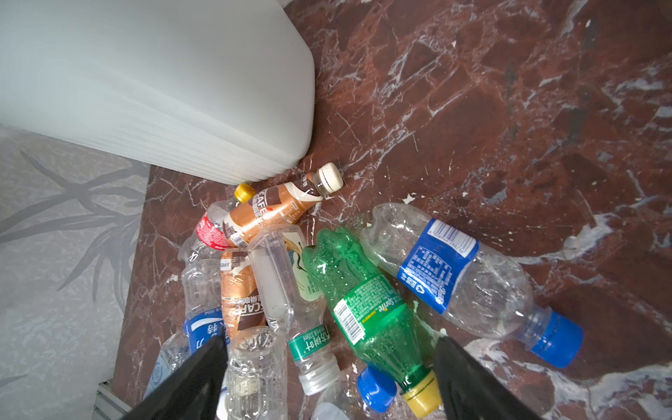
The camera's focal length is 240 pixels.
**Question:** Would cropping away the right half of this picture keep the blue cap at (558, 344) in view?
**Answer:** no

**Question:** From the camera's view, which side of the yellow cap at (423, 397) should I push, right or left, to slide it toward the blue cap at (558, 344)?
**Answer:** left

**Question:** Which answer, left or right, is the mistaken side of the gripper where the blue-capped bottle at (465, 279) sits in the camera view?
**Answer:** left

**Question:** Hand placement for shoving the blue-capped bottle at (465, 279) toward the gripper: right or left side of it, from the camera's view?
**Answer:** right

**Question:** With respect to the yellow cap at (423, 397), does a leftward slide of the gripper in the camera image move it away from it or toward it?
**Answer:** away from it

